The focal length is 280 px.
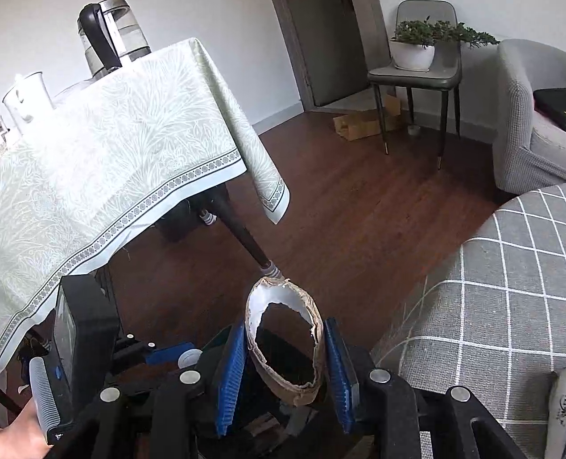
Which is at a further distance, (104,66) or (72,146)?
(104,66)

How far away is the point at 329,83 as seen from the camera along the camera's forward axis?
2.182 metres

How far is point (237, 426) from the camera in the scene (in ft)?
1.706

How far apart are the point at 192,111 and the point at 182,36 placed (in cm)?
146.2

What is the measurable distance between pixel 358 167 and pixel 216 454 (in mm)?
1265

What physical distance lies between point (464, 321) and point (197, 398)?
13.8 cm

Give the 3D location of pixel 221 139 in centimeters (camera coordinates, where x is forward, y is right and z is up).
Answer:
(46.9, -11.1, 16.5)

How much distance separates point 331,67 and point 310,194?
1.633 metres

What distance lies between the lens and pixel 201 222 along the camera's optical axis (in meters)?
1.240

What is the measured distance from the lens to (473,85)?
1.038 metres

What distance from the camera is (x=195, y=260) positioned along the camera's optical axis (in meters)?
1.057

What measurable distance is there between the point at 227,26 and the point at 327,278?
70.34 inches

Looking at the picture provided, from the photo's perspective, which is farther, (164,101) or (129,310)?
(129,310)

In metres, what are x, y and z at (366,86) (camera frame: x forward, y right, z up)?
(2.447, 0.847, 1.491)

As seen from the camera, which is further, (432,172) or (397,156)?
(397,156)

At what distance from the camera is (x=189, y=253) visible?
43.53 inches

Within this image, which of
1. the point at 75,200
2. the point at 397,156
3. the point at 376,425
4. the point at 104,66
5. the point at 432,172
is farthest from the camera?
the point at 397,156

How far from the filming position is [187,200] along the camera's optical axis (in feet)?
3.742

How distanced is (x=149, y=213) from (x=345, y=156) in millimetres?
1150

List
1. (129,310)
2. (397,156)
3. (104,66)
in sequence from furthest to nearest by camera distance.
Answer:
(397,156) > (129,310) > (104,66)

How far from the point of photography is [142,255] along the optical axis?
120.1cm

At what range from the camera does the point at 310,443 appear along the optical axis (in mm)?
463

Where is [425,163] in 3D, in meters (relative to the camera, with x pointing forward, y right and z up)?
(1.172, 0.683, 0.334)
